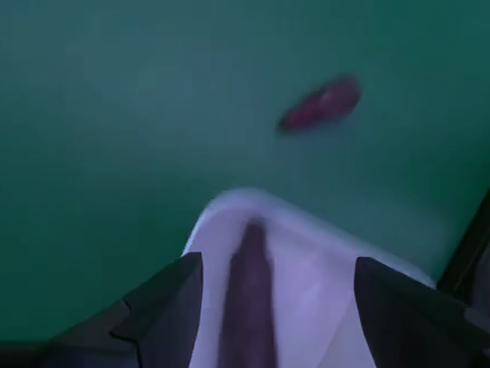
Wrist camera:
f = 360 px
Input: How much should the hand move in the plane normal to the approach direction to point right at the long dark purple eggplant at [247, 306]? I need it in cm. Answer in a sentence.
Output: Getting the TCP in line with the long dark purple eggplant at [247, 306] takes 1.2 cm to the left and 10.2 cm down.
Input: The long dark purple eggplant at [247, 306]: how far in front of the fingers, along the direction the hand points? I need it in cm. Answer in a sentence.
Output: The forward offset of the long dark purple eggplant at [247, 306] from the gripper's fingertips along the gripper's pointing direction is 12.1 cm.
